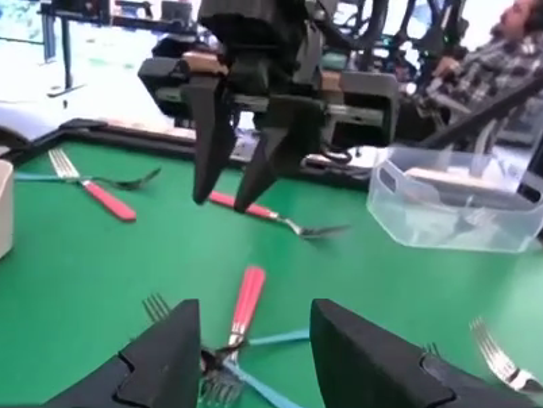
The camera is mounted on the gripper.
Question: Tallying items from right to left across the image, does the red handle at (255, 274) get tallied before the pink handle at (114, 204)?
A: no
B: yes
Answer: B

Question: To separate the pink handle at (114, 204) from the red handle at (255, 274) by inserting the gripper between them, on which side of the pink handle at (114, 204) does it enter in the image, right or left?
A: left
B: right
Answer: B

